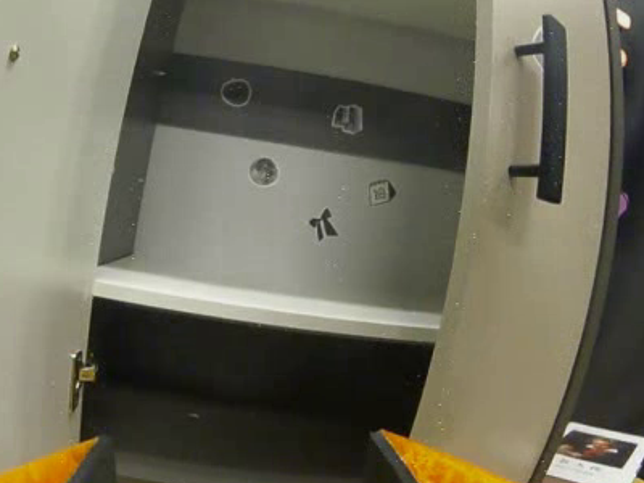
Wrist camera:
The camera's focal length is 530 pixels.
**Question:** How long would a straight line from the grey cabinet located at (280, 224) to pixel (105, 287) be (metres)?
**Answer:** I get 0.33 m.

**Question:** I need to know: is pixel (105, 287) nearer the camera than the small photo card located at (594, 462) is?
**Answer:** Yes.

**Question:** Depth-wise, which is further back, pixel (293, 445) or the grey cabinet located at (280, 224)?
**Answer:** Farther: the grey cabinet located at (280, 224)

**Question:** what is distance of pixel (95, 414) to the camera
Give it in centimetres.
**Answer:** 51 cm or so.

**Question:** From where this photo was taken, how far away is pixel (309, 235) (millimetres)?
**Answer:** Looks like 706 mm.

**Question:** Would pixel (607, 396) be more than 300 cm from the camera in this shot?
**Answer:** No.

